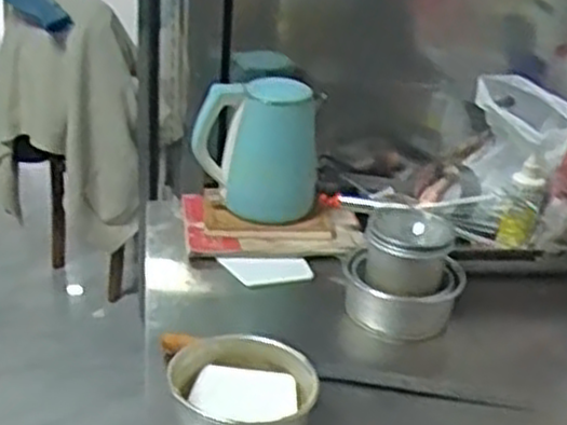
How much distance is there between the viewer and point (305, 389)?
3.089 ft

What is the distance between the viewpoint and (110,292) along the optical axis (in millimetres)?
2647

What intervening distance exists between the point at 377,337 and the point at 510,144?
406 millimetres

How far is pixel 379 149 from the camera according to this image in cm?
172.1

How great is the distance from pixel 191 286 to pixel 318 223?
23.2 cm

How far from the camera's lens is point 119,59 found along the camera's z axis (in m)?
2.177

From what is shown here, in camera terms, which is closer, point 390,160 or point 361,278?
point 361,278

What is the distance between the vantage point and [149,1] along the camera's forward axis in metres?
1.710

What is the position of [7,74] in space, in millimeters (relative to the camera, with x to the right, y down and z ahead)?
(-717, -357, 2226)

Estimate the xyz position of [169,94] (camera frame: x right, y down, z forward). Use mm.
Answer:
(-239, -245, 1805)

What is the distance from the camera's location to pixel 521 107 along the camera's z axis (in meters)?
1.394

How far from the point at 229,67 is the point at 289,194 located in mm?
226

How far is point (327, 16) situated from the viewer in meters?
1.794

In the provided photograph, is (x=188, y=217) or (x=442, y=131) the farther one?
(x=442, y=131)

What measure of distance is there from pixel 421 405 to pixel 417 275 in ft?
0.765

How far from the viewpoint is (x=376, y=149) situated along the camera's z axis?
1728 mm

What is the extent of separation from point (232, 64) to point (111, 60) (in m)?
0.856

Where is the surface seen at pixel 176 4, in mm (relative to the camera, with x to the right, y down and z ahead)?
(-210, -405, 1706)

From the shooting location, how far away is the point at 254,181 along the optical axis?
1.364 m

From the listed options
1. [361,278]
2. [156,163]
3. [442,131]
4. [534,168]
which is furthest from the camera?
[156,163]

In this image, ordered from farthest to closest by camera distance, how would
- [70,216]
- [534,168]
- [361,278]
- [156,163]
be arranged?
1. [70,216]
2. [156,163]
3. [534,168]
4. [361,278]

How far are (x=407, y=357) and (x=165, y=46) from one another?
865 mm

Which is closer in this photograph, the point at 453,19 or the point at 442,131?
the point at 442,131
